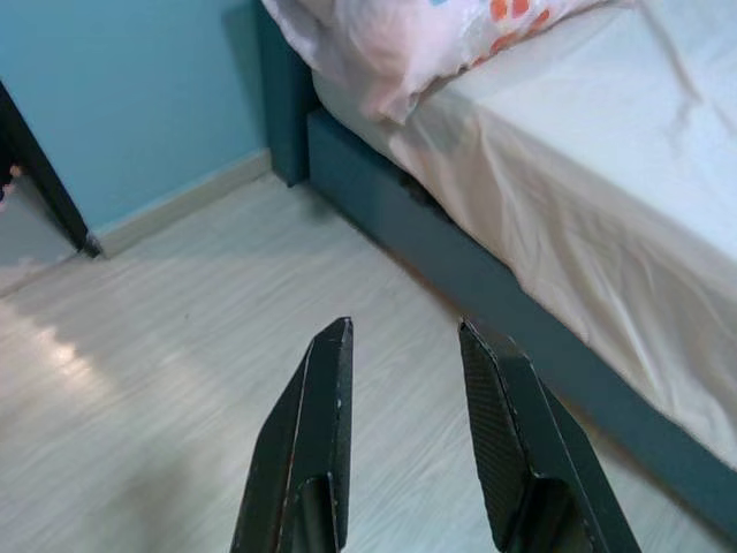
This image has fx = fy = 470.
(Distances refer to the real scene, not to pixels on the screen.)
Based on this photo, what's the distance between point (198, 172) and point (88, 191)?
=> 0.22 meters.
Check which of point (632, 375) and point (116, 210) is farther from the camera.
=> Point (116, 210).
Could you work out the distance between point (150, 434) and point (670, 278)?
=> 0.80 meters.
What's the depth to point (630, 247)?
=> 0.56 meters.
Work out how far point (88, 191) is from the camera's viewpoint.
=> 0.88 meters.
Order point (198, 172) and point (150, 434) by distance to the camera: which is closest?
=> Point (150, 434).
